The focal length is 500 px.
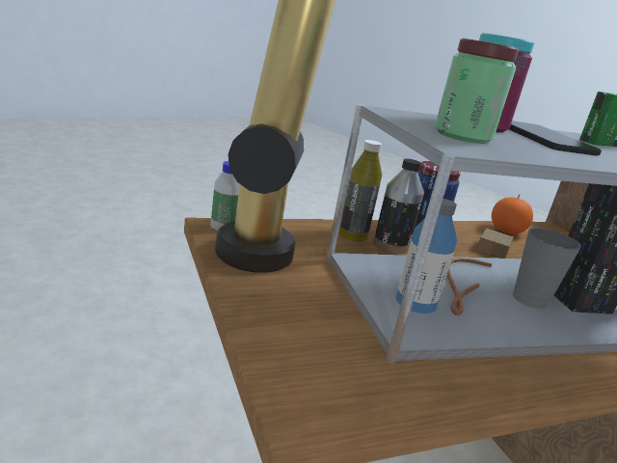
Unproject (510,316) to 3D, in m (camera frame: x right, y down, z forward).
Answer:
(0.286, 0.121, 0.710)

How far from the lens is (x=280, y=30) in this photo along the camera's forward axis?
632 mm

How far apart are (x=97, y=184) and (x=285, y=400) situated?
2.39m

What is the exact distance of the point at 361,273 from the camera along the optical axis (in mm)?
757

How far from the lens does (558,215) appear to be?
1.19 meters

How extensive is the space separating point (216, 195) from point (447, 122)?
1.326 feet

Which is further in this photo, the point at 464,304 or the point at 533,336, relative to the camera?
the point at 464,304

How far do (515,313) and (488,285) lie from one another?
76 millimetres

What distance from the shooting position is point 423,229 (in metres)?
0.52

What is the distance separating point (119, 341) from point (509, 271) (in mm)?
1141

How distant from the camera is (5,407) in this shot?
120.7 centimetres

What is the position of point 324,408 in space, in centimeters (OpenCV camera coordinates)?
(1.6, 17.7, 50.3)

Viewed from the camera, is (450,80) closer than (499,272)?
Yes

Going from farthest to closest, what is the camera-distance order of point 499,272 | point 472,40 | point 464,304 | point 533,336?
point 499,272 → point 464,304 → point 533,336 → point 472,40

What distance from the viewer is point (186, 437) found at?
1216mm

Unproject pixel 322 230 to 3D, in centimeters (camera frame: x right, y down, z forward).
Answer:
(2.6, -0.3, 92.6)

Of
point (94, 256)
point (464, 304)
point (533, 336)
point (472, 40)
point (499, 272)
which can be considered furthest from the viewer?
point (94, 256)

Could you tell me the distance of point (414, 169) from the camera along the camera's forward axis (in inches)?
33.06

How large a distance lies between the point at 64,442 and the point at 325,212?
185.8 cm

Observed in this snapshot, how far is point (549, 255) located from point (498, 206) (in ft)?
1.20

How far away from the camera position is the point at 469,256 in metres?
0.93

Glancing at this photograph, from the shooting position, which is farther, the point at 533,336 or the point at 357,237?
the point at 357,237

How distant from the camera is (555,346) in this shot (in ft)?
2.17
